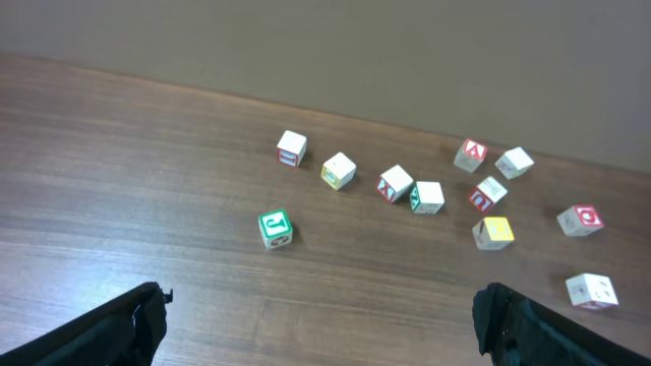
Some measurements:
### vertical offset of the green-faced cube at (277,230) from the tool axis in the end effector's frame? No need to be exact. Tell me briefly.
Move the gripper 13cm down.

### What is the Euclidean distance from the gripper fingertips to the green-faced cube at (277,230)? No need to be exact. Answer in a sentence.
Right now, the green-faced cube at (277,230) is 26cm from the gripper tips.

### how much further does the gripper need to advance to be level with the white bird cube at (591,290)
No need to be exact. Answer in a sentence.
Along the gripper's pointing direction, the white bird cube at (591,290) lies ahead of the fingertips by 20cm.

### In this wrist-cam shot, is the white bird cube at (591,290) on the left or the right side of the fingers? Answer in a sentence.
The side of the gripper that the white bird cube at (591,290) is on is the right.

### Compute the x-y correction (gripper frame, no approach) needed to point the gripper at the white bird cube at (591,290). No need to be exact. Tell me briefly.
Go 29cm right and 19cm down.

